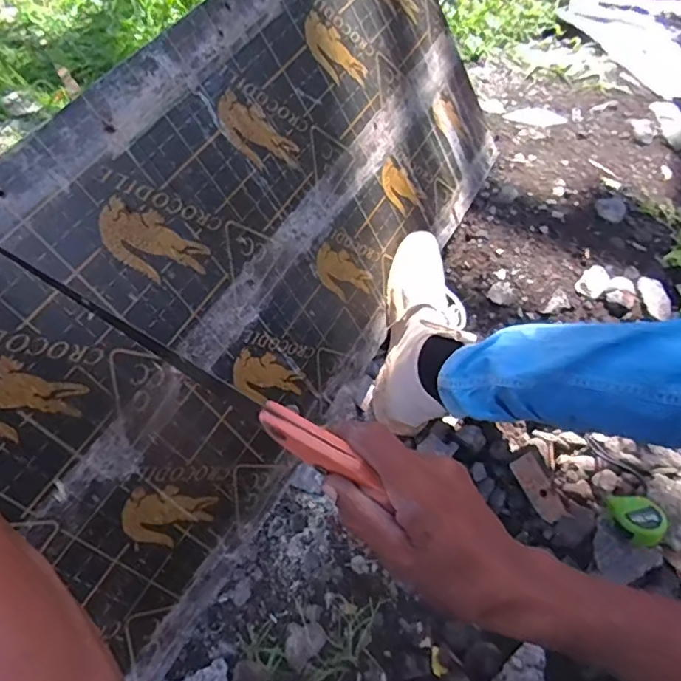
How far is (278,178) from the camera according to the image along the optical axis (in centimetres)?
58.8

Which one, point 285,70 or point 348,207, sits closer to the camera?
point 285,70

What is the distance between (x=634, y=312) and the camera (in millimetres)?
807

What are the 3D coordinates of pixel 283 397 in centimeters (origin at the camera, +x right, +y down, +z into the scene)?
(-6.7, 6.6, 62.7)

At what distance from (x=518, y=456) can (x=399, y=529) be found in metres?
0.464

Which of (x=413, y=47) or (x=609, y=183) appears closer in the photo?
(x=413, y=47)

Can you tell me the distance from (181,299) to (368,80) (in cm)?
40.0

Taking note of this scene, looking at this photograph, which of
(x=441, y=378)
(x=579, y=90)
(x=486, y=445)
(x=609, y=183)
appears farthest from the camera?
(x=579, y=90)

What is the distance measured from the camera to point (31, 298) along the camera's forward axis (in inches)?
16.09

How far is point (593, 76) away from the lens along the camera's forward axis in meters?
1.232

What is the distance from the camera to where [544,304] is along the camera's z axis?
32.38 inches

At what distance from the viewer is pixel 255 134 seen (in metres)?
0.560

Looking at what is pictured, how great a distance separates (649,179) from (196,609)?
1035 mm

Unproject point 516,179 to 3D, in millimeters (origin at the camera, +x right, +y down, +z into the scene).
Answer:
(313, -287, 955)

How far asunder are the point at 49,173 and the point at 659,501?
0.749 metres

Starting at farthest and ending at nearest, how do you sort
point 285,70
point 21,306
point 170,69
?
point 285,70 → point 170,69 → point 21,306

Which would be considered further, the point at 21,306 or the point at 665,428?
the point at 665,428

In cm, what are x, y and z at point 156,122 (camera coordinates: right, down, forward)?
(-16.3, -19.4, 47.9)

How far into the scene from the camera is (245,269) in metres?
0.560

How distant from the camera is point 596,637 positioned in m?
0.299

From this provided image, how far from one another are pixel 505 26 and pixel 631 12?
0.410 metres

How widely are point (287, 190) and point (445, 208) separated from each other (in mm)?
334

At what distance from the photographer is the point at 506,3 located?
1414 mm
